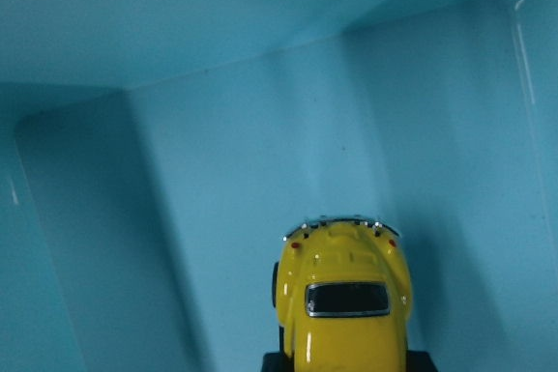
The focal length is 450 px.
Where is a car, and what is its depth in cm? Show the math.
Position in the image: (342, 287)
Opposite edges: (280, 332), (405, 332)
Size in pixels = 405 - 280 = 125 px
Real size: about 4.3 cm
Distance from the camera = focal length * real size / size in pixels = 450 * 4.3 / 125 = 15.5 cm
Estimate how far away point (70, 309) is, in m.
0.206
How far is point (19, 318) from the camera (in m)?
0.183
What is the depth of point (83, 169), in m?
0.199
